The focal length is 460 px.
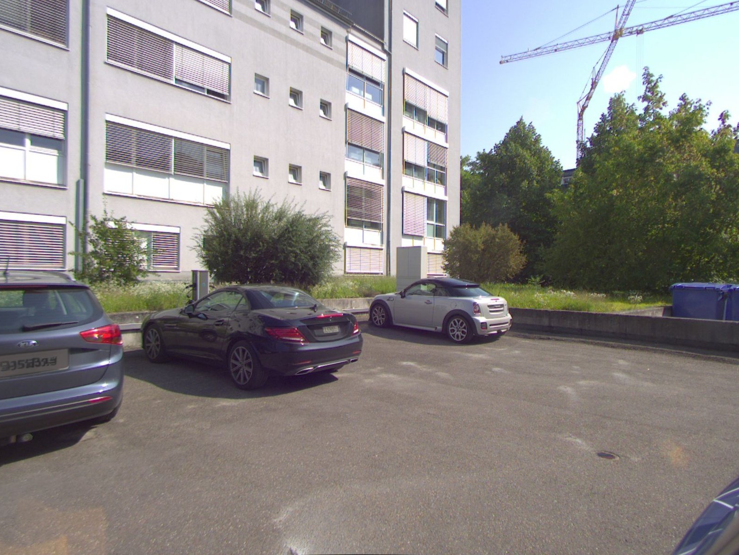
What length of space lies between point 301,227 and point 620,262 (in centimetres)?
1294

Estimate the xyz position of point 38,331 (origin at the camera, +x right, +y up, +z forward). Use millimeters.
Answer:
(-2632, -412, 3587)

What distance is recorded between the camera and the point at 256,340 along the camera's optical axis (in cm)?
568

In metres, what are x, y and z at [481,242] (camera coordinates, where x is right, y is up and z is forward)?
(5.19, 1.56, 21.47)

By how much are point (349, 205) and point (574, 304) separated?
12.2 metres

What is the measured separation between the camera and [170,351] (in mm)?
7148

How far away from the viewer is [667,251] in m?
16.7

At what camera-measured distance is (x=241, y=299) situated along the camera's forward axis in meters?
6.17

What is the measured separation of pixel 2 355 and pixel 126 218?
1163 centimetres

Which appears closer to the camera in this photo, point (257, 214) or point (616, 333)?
point (616, 333)

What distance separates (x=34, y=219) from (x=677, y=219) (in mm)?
20784

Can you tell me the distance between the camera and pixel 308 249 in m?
12.7

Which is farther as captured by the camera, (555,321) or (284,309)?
(555,321)

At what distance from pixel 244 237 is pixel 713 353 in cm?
1024

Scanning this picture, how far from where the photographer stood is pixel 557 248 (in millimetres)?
19372

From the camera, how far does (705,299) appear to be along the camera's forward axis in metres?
12.8

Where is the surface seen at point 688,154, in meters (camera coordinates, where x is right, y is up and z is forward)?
(11.77, 4.37, 17.12)

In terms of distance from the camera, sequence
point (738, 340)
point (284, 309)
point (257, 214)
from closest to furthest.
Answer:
1. point (284, 309)
2. point (738, 340)
3. point (257, 214)

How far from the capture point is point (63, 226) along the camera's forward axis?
12.6 m

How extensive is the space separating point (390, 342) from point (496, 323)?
240 cm

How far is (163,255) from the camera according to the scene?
14766 mm

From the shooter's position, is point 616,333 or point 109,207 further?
point 109,207

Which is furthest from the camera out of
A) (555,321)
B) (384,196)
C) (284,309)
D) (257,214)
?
(384,196)
